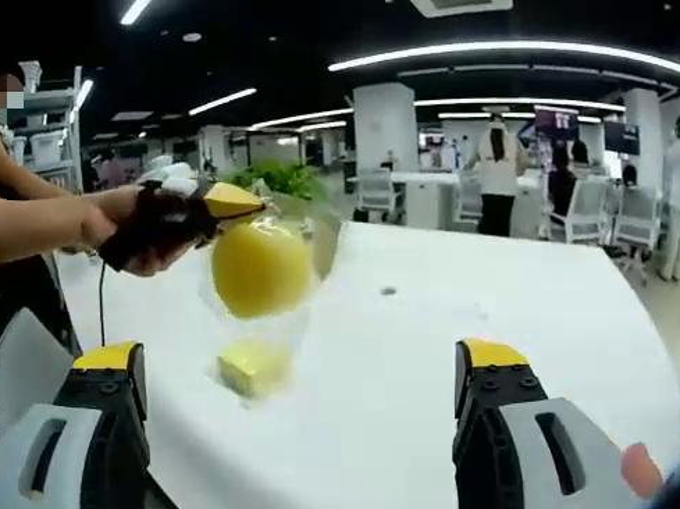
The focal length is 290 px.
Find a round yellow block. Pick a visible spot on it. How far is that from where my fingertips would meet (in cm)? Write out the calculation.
Where the fingertips would meet: at (323, 338), depth ≈ 12.8 cm
Round yellow block: at (260, 257), depth ≈ 20.9 cm
Forward = object depth − fingertip depth = 20.9 − 12.8 = 8.1 cm
Right of the fingertips ≈ -3.8 cm
Down from the fingertips ≈ -2.7 cm
Straight-line distance = √(forward² + right² + down²) = √(8.1² + (-3.8)² + (-2.7)²) = 9.3 cm
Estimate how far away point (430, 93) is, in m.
5.145
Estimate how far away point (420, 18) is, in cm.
256.3
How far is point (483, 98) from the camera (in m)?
4.814
